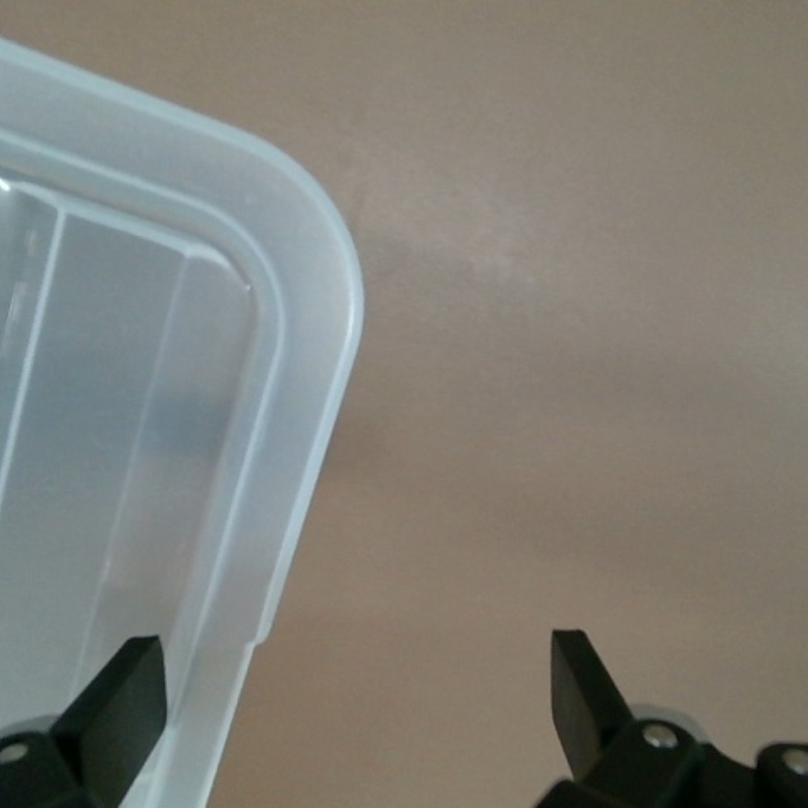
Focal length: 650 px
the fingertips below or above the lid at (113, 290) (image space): below
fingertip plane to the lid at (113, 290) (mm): 111
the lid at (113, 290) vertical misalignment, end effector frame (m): up by 0.095
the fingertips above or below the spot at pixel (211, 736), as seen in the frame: above
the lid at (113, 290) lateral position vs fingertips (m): left by 0.105
